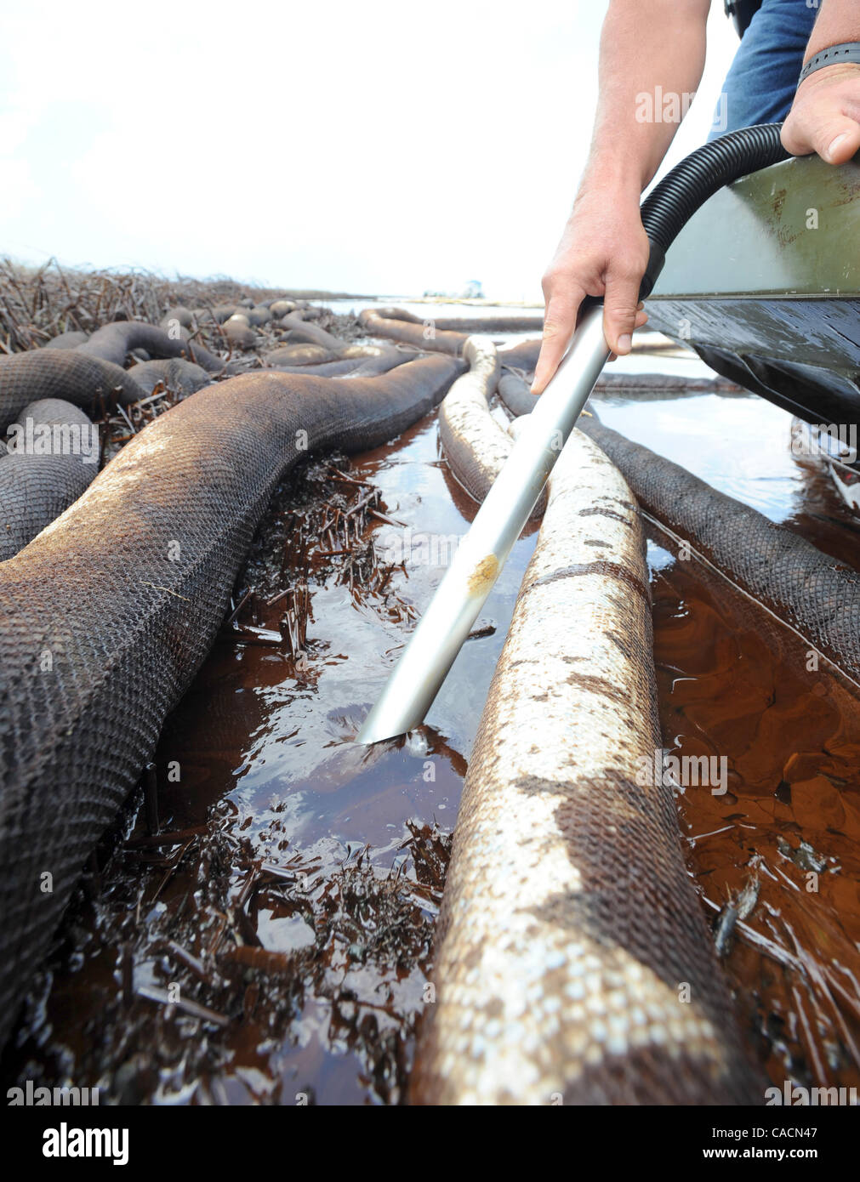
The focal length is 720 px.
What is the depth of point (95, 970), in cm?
43.1
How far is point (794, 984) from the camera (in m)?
0.441
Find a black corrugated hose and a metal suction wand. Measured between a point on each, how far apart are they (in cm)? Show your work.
Black corrugated hose: pixel (703, 185), depth ≈ 73.2 cm
Metal suction wand: pixel (491, 538), depth ≈ 62.3 cm
Difference in the image plane ≈ 42.9 cm
Depth difference = 73.2 − 62.3 = 10.9 cm
Straight-line distance = √(difference in the image plane² + depth difference²) = √(42.9² + 10.9²) = 44.3 cm
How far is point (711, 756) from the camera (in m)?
0.614
